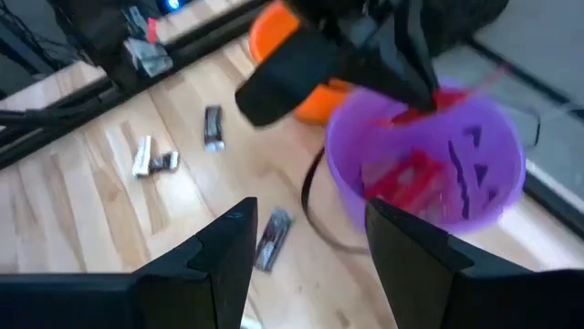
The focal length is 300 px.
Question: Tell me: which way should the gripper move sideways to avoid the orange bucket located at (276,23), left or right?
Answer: Right.

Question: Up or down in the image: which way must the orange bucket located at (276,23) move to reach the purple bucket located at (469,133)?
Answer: Down.

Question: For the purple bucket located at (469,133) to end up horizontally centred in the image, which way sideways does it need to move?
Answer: Left.

